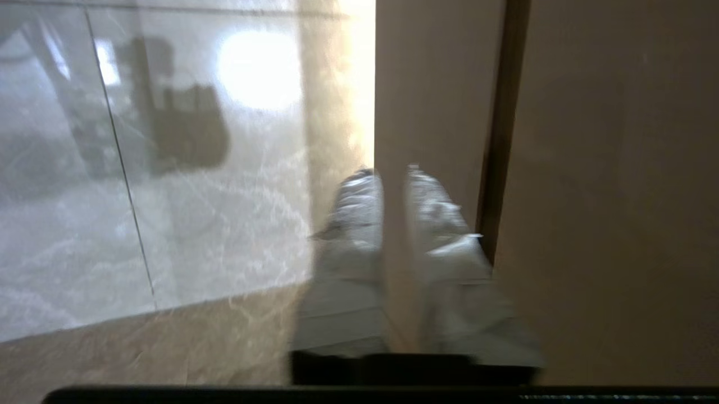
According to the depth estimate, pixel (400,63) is 421 millimeters from the camera.
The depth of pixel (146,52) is 586 millimeters.
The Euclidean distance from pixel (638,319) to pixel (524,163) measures 122 millimeters.
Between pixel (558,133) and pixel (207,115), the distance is 586 millimeters.
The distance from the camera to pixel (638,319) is 213 millimeters.
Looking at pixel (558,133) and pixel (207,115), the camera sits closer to pixel (558,133).
